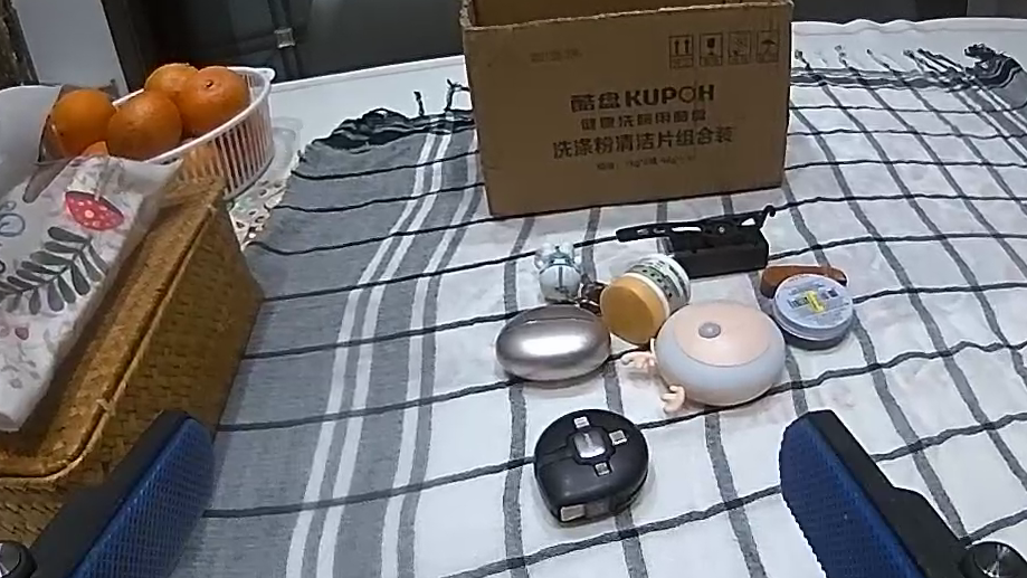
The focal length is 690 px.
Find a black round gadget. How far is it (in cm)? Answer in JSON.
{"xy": [593, 452], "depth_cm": 29.6}
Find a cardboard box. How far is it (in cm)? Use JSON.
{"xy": [637, 84], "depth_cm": 45.6}
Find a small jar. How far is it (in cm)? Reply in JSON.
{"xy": [649, 291], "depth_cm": 37.1}
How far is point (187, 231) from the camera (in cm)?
38.0
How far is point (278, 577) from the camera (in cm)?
28.1
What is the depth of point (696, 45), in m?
0.440
